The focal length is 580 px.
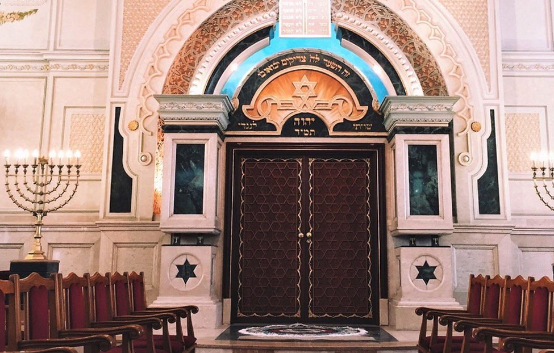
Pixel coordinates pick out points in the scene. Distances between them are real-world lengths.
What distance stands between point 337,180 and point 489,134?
1935 millimetres

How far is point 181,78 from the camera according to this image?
729cm

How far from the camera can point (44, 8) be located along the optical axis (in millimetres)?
7695

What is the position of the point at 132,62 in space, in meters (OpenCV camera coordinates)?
(-1.77, -1.40, 7.24)

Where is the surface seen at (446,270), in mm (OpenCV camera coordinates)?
(1866, 1043, 6339)

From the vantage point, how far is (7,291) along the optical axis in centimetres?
276

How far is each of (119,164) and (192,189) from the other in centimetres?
112

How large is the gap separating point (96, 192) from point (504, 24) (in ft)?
18.5

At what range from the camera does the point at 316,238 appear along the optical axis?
7256 mm

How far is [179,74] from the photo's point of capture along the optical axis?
7.30 meters

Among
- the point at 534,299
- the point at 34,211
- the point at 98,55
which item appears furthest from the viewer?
the point at 98,55

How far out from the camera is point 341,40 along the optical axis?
749 centimetres

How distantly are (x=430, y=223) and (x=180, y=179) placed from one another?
2807mm

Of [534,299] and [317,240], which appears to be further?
[317,240]

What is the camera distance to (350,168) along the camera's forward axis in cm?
739

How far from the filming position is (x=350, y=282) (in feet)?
23.4

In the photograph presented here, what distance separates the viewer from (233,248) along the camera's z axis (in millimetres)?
7219

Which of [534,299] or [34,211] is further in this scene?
[34,211]

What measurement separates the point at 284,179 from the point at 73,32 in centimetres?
332

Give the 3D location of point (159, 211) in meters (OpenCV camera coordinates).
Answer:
(-1.37, 0.41, 6.89)

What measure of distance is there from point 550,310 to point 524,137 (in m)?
4.46

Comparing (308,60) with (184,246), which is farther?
(308,60)

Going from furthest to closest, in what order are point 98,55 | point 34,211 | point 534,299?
point 98,55
point 34,211
point 534,299
